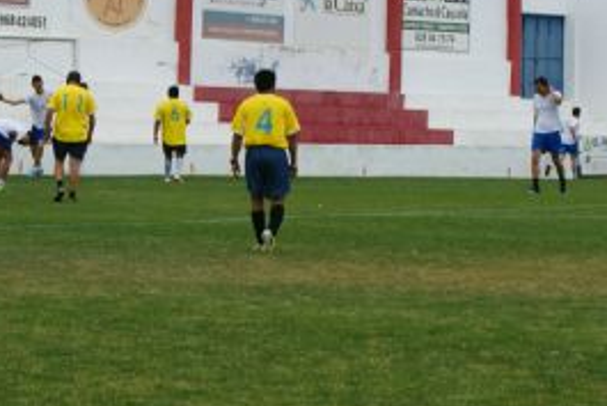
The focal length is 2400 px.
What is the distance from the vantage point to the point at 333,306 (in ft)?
56.7

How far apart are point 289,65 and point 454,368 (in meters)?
49.4

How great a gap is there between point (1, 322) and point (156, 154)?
36.5 m

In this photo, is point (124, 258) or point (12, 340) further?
point (124, 258)

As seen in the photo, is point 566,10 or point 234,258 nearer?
point 234,258

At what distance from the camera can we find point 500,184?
163ft

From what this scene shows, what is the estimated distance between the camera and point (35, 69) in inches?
2149

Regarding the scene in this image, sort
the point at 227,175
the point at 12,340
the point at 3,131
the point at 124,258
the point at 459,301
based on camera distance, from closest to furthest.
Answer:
the point at 12,340, the point at 459,301, the point at 124,258, the point at 3,131, the point at 227,175

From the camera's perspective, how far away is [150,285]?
735 inches

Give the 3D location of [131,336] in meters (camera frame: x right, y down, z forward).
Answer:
(-1.07, 0.83, 14.95)

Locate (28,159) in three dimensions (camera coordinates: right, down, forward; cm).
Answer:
(-578, -91, 5037)

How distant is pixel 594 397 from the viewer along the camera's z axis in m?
12.8

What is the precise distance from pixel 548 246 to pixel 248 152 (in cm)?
376

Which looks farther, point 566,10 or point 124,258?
point 566,10

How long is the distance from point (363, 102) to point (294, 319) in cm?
4828

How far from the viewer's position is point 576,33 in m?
71.9

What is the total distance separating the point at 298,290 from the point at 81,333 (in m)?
3.92

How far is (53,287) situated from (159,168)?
112 ft

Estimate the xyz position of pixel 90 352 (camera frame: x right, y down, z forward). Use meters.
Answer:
(-1.24, 0.87, 14.04)

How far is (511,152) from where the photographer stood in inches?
2351

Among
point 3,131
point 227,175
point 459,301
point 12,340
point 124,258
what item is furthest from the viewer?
point 227,175

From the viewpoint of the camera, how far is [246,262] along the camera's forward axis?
21.6 meters

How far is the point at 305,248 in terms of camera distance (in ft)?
78.3
